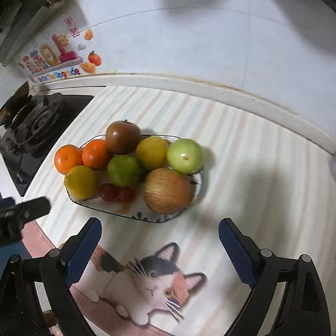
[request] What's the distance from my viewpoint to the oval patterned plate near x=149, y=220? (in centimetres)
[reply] 22.9 centimetres
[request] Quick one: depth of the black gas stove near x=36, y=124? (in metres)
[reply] 0.447 metres
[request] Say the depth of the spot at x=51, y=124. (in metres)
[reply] 0.427 metres
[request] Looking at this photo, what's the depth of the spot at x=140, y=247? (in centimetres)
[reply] 23.7 centimetres
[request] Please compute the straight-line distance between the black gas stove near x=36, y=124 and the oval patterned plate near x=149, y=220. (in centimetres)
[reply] 58.4 centimetres
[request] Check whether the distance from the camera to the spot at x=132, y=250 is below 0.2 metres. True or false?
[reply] False
